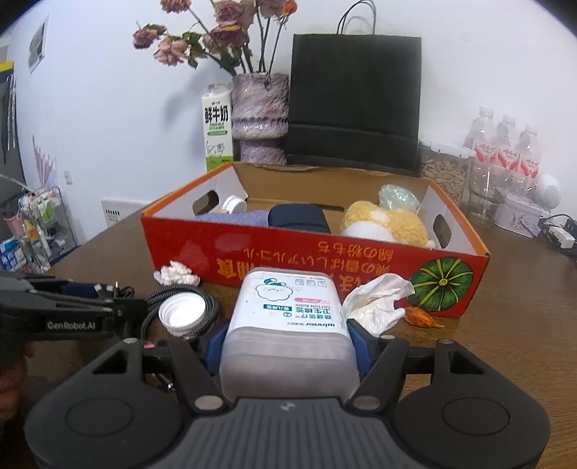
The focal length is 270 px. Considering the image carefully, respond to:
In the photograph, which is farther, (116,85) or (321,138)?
(116,85)

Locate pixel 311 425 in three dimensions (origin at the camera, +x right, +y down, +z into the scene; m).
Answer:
(0.005, 0.034, 0.048)

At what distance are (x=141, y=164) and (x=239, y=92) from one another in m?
0.57

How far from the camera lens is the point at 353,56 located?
0.38m

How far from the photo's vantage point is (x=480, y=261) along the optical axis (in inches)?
7.02

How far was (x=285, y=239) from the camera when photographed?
21.1 cm

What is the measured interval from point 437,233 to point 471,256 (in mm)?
132

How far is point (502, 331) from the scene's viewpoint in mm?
195

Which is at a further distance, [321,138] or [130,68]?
[130,68]

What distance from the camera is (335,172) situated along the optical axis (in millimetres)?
393

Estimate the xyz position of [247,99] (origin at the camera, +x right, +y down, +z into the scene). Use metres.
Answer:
(-0.084, -0.330, 0.473)

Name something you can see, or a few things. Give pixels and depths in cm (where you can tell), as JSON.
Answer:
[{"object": "dark blue case", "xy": [299, 216], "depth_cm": 31.5}, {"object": "small orange scrap", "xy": [420, 318], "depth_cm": 20.7}, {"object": "yellow-and-white plush toy", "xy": [382, 224], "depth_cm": 26.1}, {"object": "purple cloth", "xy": [234, 218]}, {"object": "crumpled white wrapper", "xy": [379, 303]}]

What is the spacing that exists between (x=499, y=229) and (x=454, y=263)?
341 millimetres

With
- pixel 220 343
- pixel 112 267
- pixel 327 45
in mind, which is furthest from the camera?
pixel 327 45

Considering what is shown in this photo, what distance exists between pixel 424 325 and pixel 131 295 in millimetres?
267

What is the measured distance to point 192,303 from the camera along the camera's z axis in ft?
0.70

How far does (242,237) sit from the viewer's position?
0.22m

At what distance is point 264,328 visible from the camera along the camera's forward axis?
115 mm
